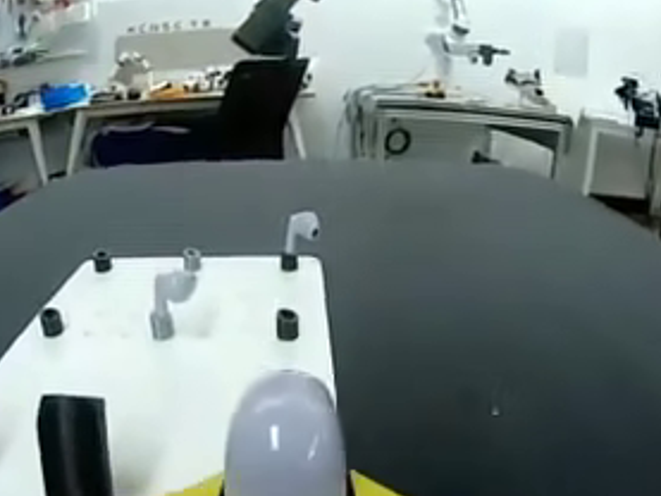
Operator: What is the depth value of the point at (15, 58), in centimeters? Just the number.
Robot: 265
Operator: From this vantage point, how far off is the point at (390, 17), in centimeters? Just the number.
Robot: 276
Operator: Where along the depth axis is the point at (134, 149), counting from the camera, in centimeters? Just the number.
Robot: 228
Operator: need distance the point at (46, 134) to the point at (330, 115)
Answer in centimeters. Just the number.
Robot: 174
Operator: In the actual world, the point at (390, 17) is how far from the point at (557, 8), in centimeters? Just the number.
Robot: 113
